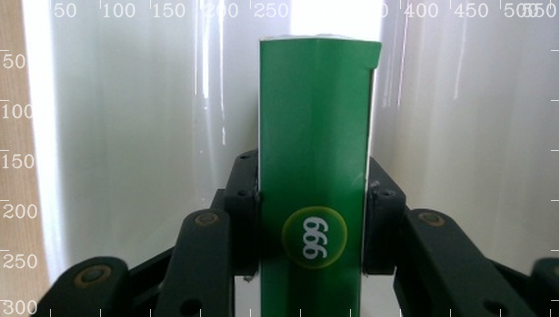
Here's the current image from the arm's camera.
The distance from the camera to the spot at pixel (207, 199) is 0.222 m.
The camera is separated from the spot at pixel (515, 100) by 0.207 m.
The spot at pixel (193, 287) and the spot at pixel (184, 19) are 0.196 m apart.
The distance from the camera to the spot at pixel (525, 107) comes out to 0.207 m.
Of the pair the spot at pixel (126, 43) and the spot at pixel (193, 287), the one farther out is the spot at pixel (126, 43).
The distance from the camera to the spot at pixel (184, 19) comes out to 0.198 m.
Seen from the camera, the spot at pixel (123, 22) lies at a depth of 0.199 m.
